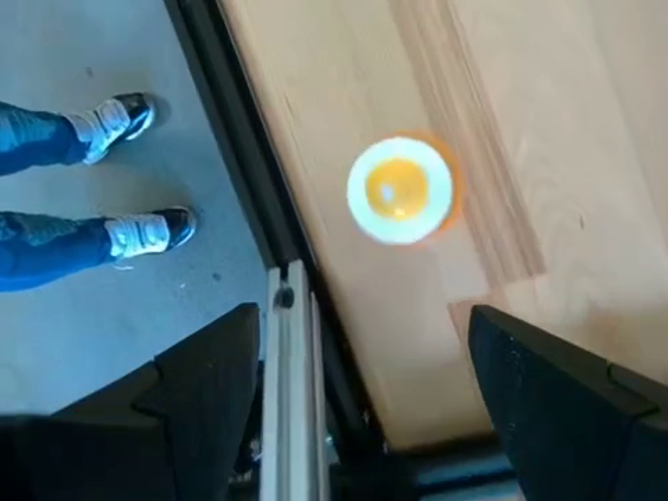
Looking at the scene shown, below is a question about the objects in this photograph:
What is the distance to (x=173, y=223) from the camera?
1.116m

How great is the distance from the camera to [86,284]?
1273 mm

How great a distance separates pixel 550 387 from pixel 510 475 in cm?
14.9

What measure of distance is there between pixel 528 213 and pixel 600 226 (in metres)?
0.029

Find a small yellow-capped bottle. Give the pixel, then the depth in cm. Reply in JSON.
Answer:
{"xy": [401, 188], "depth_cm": 20.4}

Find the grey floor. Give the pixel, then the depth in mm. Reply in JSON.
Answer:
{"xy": [49, 363], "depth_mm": 1357}

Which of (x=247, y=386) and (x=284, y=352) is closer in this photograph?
(x=247, y=386)

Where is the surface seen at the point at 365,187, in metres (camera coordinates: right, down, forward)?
(0.014, -0.029, 0.210)

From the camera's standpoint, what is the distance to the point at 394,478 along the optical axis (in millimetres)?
216

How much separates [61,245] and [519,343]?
97.3 cm

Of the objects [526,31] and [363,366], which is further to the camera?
[363,366]

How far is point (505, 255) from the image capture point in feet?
0.665

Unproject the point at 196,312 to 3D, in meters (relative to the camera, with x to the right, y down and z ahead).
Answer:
(-0.368, 0.166, 1.204)

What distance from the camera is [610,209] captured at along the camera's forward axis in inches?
7.46

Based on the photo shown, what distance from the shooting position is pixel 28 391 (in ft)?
4.591

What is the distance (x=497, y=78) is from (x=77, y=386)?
1.511 meters

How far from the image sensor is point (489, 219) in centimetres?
20.2

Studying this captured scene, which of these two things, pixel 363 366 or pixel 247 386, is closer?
pixel 247 386

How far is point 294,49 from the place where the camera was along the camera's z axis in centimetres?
21.1
